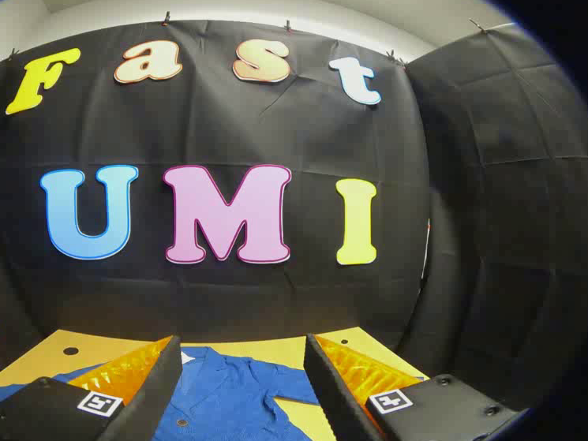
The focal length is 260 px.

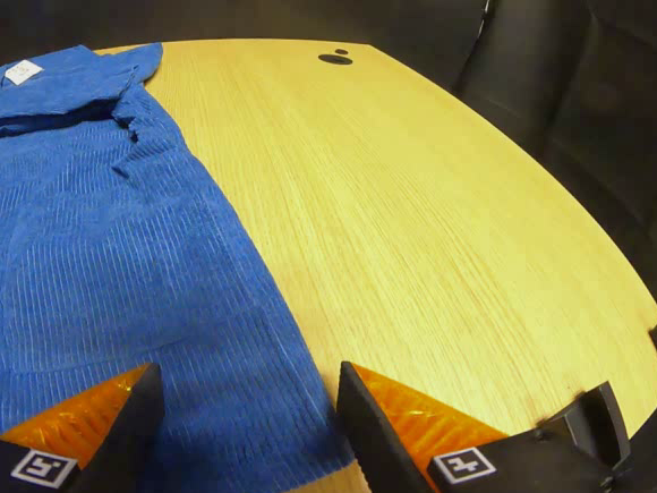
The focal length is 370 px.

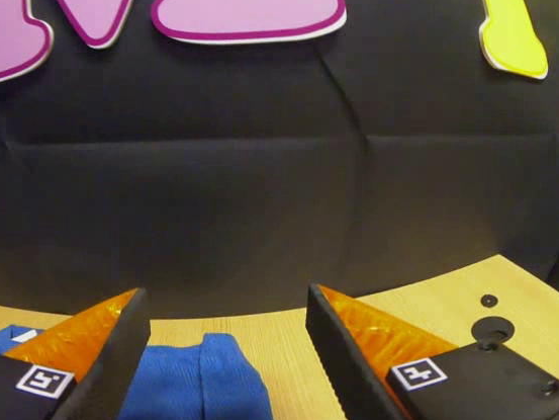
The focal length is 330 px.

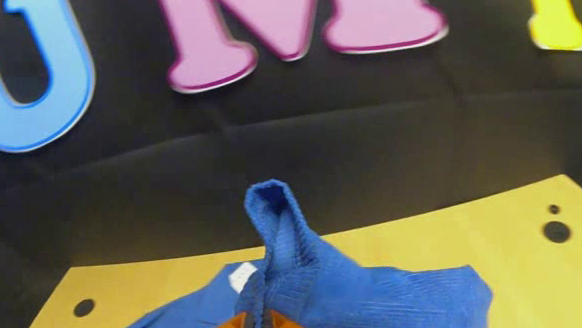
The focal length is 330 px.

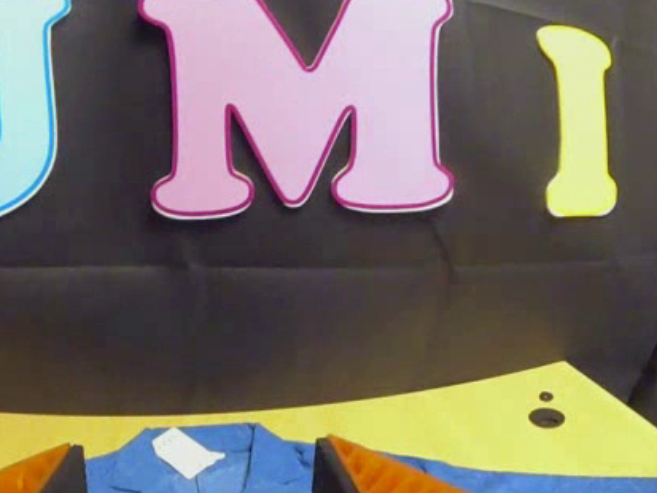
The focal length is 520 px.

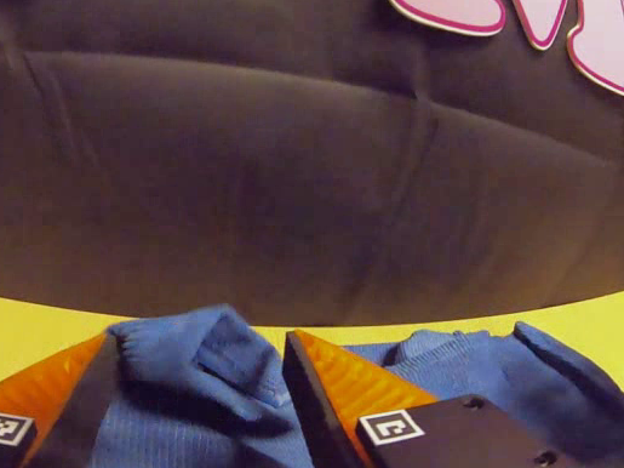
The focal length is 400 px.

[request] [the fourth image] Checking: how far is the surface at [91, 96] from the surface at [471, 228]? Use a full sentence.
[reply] The surface at [91, 96] and the surface at [471, 228] are 0.638 m apart.
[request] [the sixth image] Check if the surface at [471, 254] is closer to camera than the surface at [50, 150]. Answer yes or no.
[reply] No
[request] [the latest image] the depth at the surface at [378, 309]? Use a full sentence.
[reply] Measured from the camera, the surface at [378, 309] is 0.351 m away.
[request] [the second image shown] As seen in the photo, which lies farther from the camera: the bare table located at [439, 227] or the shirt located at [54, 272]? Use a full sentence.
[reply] Measured from the camera, the farther of the bare table located at [439, 227] and the shirt located at [54, 272] is the bare table.
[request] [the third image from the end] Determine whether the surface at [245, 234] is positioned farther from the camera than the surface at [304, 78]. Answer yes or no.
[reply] Yes
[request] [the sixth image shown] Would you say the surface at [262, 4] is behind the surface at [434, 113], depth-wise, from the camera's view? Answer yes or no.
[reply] No
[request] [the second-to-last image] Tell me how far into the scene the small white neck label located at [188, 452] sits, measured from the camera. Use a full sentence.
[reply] The distance from the camera to the small white neck label located at [188, 452] is 0.575 m.
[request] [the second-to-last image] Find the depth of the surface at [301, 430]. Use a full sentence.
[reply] Measured from the camera, the surface at [301, 430] is 0.647 m away.
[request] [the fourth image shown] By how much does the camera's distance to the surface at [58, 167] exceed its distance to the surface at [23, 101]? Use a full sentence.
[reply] Along the depth axis, the surface at [58, 167] lies beyond the surface at [23, 101] by 0.069 m.
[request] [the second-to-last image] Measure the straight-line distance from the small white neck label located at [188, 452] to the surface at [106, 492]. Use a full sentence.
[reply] The surface at [106, 492] lies at a distance from the small white neck label located at [188, 452] of about 0.122 m.
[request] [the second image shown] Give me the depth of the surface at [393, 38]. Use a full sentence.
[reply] The estimated depth of the surface at [393, 38] from the camera is 0.635 m.
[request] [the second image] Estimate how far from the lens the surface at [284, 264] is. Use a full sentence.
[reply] The surface at [284, 264] lies at roughly 0.207 m from the camera.
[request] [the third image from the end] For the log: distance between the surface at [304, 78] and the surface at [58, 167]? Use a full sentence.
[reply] The segment joining the surface at [304, 78] and the surface at [58, 167] has a length of 0.430 m.
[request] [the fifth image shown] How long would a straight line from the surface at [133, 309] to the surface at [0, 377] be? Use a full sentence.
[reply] Measured point to point, the surface at [133, 309] and the surface at [0, 377] are 0.234 m apart.
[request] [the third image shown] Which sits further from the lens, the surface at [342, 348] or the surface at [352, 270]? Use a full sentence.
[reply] Measured from the camera, the farther of the surface at [352, 270] and the surface at [342, 348] is the surface at [352, 270].
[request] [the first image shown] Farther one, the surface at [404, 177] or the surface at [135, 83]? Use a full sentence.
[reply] Between the surface at [404, 177] and the surface at [135, 83], the greater distance from the camera belongs to the surface at [404, 177].
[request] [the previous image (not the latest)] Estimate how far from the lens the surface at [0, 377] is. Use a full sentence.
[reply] In camera coordinates, the surface at [0, 377] has a depth of 0.566 m.
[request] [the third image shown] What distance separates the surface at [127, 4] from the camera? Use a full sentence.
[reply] Along the camera's viewing axis, the surface at [127, 4] is 0.179 m out.
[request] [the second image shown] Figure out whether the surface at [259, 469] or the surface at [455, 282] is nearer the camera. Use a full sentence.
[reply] Between the surface at [455, 282] and the surface at [259, 469], the lens is nearest to the surface at [259, 469].
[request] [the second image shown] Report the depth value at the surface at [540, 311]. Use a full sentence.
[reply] The surface at [540, 311] sits 0.220 m from the camera.
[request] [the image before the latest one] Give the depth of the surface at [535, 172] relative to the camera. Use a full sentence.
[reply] The estimated depth of the surface at [535, 172] from the camera is 0.646 m.
